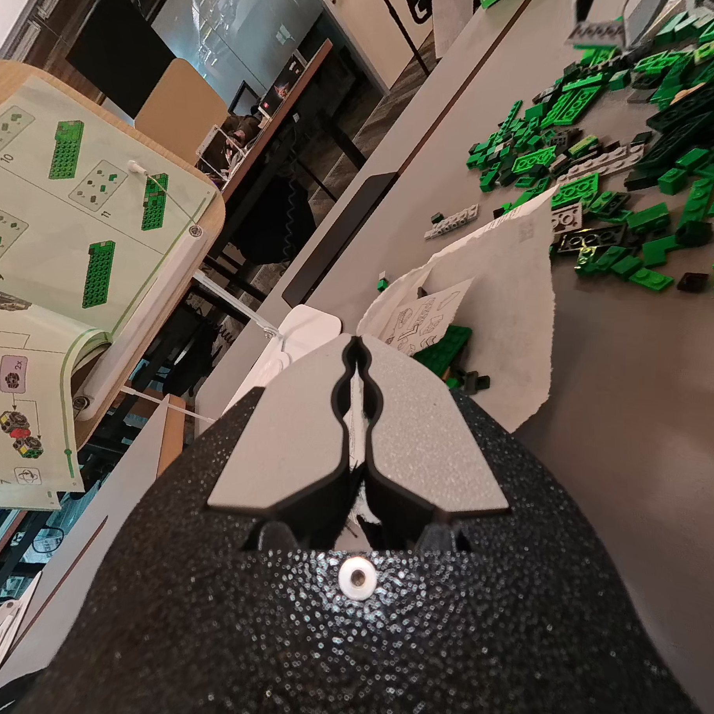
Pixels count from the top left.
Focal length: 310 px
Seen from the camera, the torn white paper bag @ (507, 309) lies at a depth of 16.0cm.
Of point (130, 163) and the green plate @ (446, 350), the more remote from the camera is point (130, 163).
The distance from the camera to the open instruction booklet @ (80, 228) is 29.1cm.
